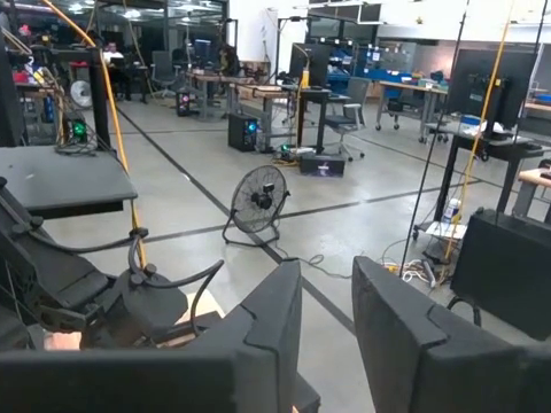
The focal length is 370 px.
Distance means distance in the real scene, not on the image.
what is distance between pixel (278, 153) and pixel (330, 316)
Round it. Use a full sentence. -> Measured in 3D, the distance from pixel (278, 153) to pixel (330, 316) is 3.4 m.
1.7 m: is pixel (357, 254) farther than that from the camera? Write 1 for yes and 0 for no. -> 1
Estimate, in the real 3D scene, the distance from pixel (357, 254) to pixel (548, 242). Round it. Tell me briefly. -> The distance of pixel (357, 254) from pixel (548, 242) is about 1.3 m.
What's the 3D distance pixel (482, 111) to pixel (382, 70)? Round it. Use a full sentence. -> Measured in 3D, the distance from pixel (482, 111) to pixel (382, 70) is 4.0 m.
